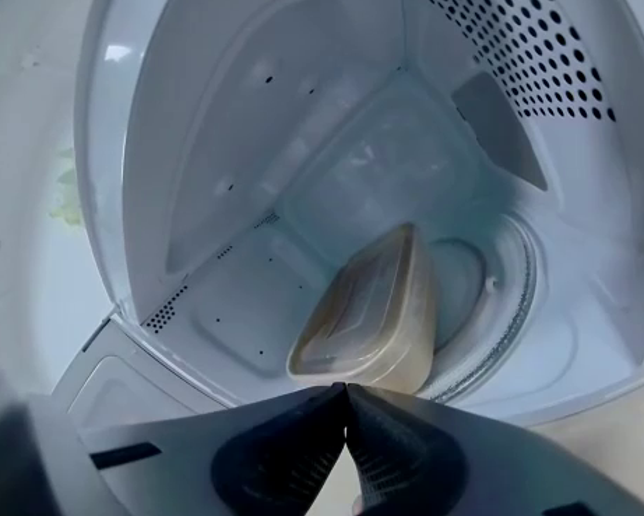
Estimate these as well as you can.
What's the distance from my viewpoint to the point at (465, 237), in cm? 18.8 cm.
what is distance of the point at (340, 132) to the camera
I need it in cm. 26.3 cm.
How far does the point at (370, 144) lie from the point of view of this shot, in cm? 26.5 cm.
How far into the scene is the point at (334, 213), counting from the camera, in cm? 34.2 cm.
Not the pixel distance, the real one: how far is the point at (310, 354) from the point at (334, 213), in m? 0.242 m.
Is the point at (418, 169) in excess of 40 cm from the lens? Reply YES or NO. NO.
